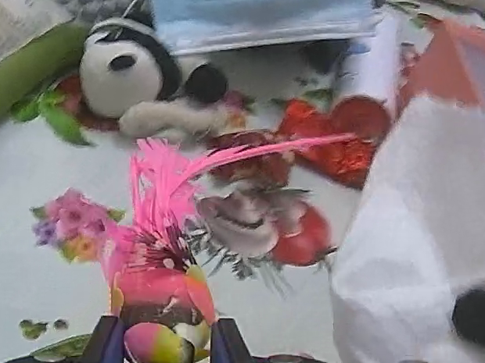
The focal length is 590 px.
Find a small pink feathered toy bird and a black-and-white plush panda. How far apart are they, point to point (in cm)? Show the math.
Small pink feathered toy bird: at (159, 290), depth ≈ 16.0 cm
Black-and-white plush panda: at (132, 81), depth ≈ 40.1 cm
Difference in the image plane ≈ 10.8 cm
Depth difference = 40.1 − 16.0 = 24.1 cm
Total distance = √(difference in the image plane² + depth difference²) = √(10.8² + 24.1²) = 26.4 cm
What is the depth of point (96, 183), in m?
0.390
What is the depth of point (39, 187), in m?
0.375
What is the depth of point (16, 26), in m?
0.420
